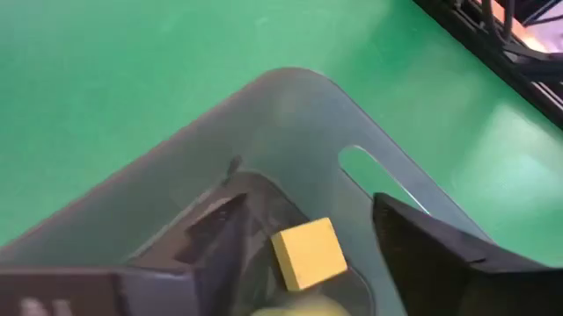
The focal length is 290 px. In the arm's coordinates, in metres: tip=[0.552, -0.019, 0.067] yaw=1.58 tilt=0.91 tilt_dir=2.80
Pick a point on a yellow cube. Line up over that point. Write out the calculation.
Yellow cube: at (308, 255)
Going straight down, the gripper lands at: (258, 242)
Gap right in the picture ≈ 0.016 m
Gap up in the picture ≈ -0.010 m
Picture right, in the arm's axes = (cos(yaw), sin(yaw)) = (cos(1.58), sin(1.58)) = (-0.009, 1.000)
Picture up, in the arm's axes = (-sin(yaw), cos(yaw)) = (-1.000, -0.009)
Move = gap right × picture right + gap up × picture up = 0.016 × (-0.009, 1.000) + (-0.010) × (-1.000, -0.009) = (0.010, 0.016) m
Target = tip + move = (0.552, -0.019) + (0.010, 0.016) = (0.562, -0.003) m
Length of the move = √(0.010² + 0.016²) = 0.019 m
Lined up to begin with (within 0.02 m)? 0.019 < 0.02, so yes
